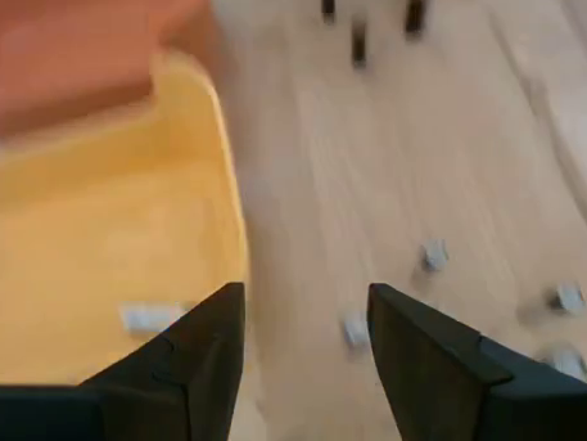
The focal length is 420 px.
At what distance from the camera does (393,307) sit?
89 millimetres

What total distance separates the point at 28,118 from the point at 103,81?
6.3 centimetres

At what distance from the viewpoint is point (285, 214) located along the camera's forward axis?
247 millimetres

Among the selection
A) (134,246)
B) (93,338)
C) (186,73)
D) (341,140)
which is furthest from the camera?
(341,140)

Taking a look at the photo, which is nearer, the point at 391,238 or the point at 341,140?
the point at 391,238

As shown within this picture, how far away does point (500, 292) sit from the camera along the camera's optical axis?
8.57 inches

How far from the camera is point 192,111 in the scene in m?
0.22

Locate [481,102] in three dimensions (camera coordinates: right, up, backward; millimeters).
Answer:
(117, 74, -266)

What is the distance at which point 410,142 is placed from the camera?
259 millimetres

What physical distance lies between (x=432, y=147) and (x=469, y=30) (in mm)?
99

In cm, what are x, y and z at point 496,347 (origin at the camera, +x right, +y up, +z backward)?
(3.4, -2.1, -7.1)

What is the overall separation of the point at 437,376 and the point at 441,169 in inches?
7.75

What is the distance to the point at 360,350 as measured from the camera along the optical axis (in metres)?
0.21

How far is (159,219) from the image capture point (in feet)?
0.81

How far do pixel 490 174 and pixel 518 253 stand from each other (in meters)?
0.05

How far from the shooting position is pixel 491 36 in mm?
286

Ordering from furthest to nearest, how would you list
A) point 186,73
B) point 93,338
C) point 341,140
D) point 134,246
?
point 341,140
point 134,246
point 93,338
point 186,73

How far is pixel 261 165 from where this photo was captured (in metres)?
0.26

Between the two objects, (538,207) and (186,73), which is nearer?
(186,73)

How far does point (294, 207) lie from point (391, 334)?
0.533 feet

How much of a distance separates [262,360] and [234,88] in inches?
7.21

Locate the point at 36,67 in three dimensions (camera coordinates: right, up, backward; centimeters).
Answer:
(-20.0, 11.9, -31.5)

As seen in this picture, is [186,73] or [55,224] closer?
[186,73]
